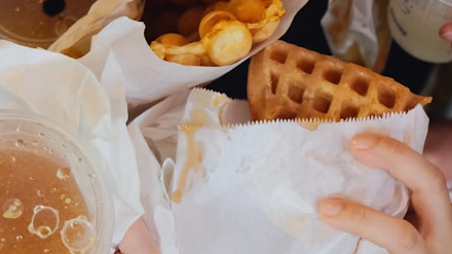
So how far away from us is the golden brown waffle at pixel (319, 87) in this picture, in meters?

Looks like 0.536 m.

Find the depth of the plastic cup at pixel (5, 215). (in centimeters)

The depth is 50.6 cm.

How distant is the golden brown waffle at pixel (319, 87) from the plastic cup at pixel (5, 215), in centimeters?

Roughly 16.2 cm in a straight line.

